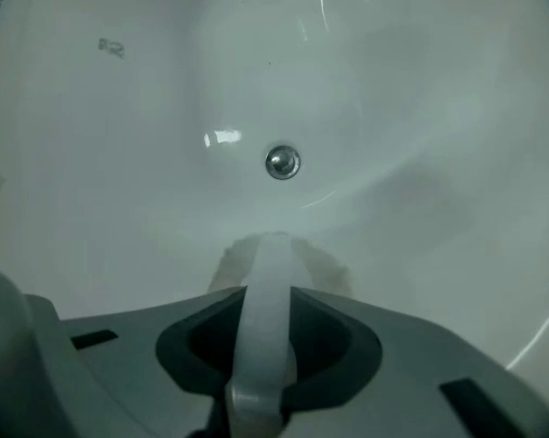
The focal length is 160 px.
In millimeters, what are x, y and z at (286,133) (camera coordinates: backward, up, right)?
(-294, 168, 24)

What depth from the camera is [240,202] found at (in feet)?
1.08

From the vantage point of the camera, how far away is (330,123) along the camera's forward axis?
0.28 m

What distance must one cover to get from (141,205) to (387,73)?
2.042ft

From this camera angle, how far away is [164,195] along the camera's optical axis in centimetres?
32.8

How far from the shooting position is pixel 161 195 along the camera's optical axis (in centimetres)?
32.7

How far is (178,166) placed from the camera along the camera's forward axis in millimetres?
319

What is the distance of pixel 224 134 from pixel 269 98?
0.393 ft

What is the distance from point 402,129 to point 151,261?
0.63m

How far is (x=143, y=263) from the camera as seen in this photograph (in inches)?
13.52

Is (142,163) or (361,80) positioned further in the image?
(142,163)

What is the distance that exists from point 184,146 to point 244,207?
19.3 centimetres

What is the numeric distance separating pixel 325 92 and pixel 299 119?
81 millimetres

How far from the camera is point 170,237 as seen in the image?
33.9 cm

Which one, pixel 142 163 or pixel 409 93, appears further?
pixel 142 163

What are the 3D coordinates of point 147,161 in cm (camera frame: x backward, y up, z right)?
(-30.7, 12.9, -29.3)

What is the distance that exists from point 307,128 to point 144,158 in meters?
0.37

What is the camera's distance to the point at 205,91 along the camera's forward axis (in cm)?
28.8

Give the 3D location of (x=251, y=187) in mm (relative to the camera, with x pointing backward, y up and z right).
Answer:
(-323, 64, -47)

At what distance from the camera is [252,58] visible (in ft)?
0.87
